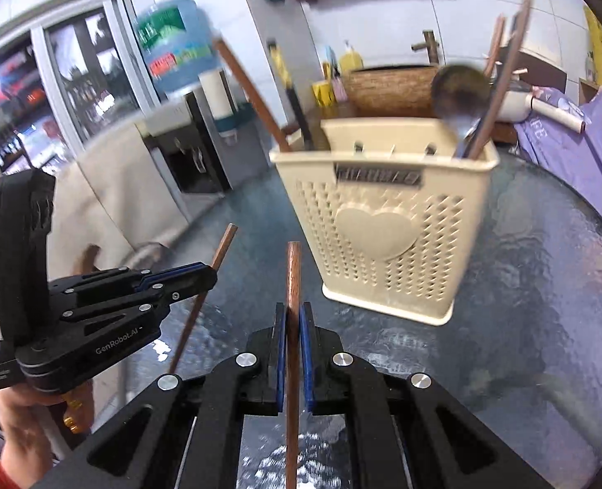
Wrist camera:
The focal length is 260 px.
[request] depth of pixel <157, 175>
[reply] 37.9 inches
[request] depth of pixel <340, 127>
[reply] 7.7 inches
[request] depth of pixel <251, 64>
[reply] 30.5 inches
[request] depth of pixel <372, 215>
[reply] 6.2 inches
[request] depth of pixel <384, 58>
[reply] 33.8 inches
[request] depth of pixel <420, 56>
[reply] 30.4 inches
